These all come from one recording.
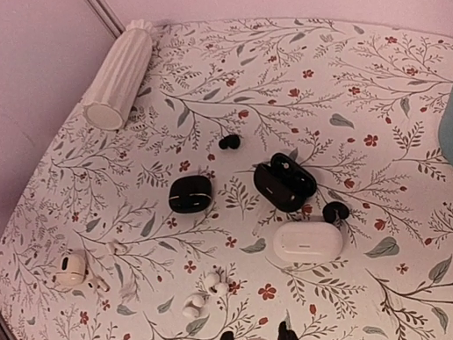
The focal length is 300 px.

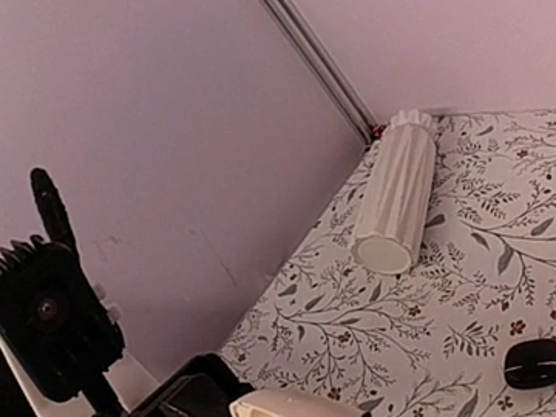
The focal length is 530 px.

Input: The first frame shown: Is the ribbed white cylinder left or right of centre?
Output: left
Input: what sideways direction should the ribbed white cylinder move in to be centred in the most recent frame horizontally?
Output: left
